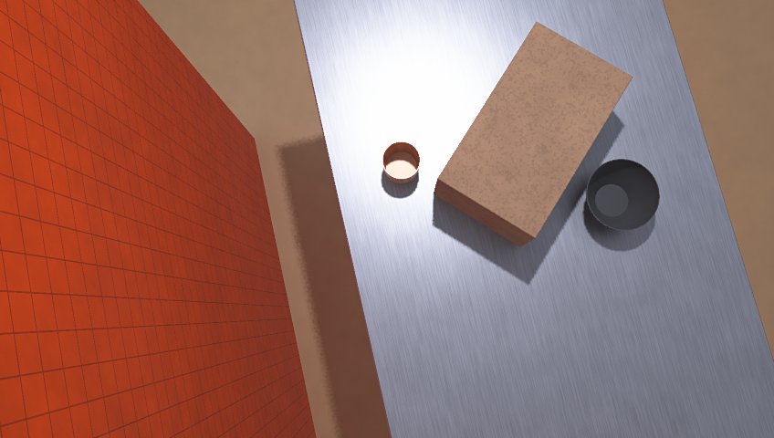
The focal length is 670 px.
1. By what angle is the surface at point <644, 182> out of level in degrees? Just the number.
65
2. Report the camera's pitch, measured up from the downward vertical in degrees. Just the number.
8
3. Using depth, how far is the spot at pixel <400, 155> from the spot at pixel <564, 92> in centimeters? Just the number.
23.8
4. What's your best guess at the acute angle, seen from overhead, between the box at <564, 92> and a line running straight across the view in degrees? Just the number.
58
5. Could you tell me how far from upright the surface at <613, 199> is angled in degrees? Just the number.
90
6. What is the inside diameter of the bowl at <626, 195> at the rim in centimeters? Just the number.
9.3
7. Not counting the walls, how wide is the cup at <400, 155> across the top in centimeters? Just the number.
4.9
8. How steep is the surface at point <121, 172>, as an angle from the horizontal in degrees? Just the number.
90
